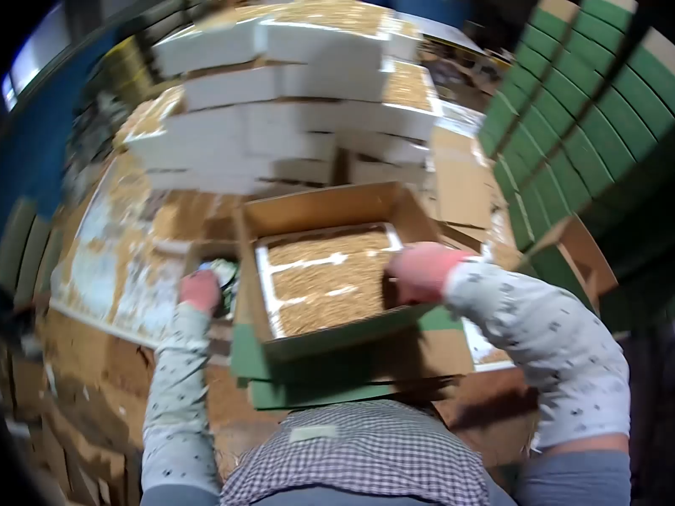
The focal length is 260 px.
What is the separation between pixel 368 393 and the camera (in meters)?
0.409

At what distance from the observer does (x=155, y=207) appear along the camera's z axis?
65.2 centimetres

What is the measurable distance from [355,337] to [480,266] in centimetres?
23.3

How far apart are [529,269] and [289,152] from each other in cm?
63.0

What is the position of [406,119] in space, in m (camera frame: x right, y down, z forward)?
(0.125, -0.255, 0.435)

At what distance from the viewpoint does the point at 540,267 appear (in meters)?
0.493

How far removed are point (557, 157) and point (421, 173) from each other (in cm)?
45.9

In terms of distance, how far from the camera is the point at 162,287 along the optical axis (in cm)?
59.8

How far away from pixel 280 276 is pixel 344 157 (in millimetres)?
335

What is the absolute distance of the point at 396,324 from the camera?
15.50 inches

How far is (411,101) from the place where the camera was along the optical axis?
41.6 centimetres

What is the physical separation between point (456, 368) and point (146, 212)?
0.966m

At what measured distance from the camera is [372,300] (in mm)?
378

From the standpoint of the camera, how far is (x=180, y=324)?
34.5 centimetres

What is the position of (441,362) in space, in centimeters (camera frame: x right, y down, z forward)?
(19.4, 21.0, 43.5)

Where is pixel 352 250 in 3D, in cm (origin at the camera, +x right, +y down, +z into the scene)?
(2.6, -0.4, 43.2)

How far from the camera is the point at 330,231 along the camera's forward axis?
442 millimetres

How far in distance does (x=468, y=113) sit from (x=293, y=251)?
50.71 inches
